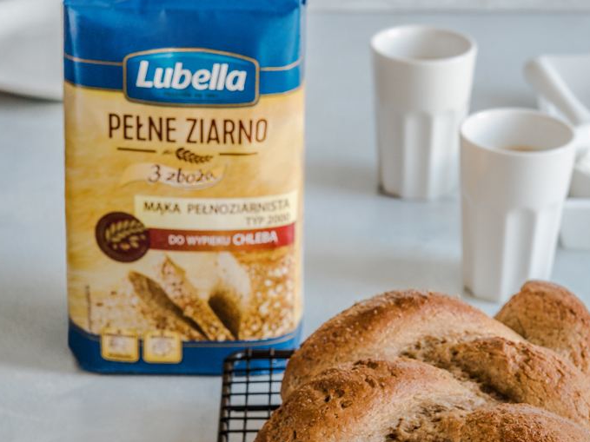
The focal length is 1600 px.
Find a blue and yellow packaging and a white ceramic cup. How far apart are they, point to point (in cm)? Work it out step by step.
Blue and yellow packaging: pixel (183, 157), depth ≈ 71.6 cm
White ceramic cup: pixel (513, 196), depth ≈ 80.9 cm
Gap in the image plane ≈ 15.8 cm
Depth gap = 80.9 − 71.6 = 9.3 cm
Total distance = √(gap in the image plane² + depth gap²) = √(15.8² + 9.3²) = 18.3 cm
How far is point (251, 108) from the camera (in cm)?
70.9
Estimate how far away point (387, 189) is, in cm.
96.5
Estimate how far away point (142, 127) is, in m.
0.710
